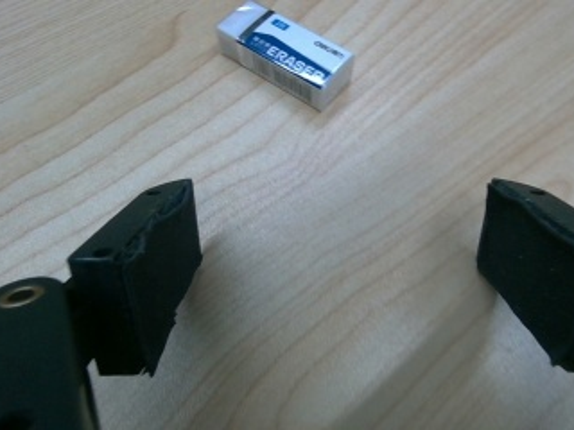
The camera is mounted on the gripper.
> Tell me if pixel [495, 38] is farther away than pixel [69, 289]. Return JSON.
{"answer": true}
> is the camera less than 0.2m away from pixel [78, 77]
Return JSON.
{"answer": true}
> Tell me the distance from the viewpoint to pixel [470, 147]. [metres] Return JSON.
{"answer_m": 0.113}
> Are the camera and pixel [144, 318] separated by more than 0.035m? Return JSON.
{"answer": true}
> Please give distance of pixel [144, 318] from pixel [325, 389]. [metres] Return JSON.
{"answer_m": 0.045}
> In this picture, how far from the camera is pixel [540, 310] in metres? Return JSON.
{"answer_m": 0.071}
